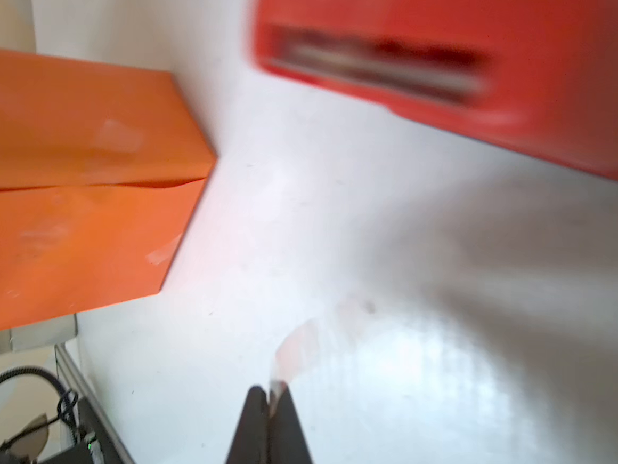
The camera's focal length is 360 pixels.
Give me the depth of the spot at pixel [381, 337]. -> 13.1 centimeters
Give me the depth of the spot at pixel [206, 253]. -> 20.3 centimeters
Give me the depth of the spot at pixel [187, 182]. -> 17.7 centimeters
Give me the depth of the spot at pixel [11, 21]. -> 52.4 centimeters
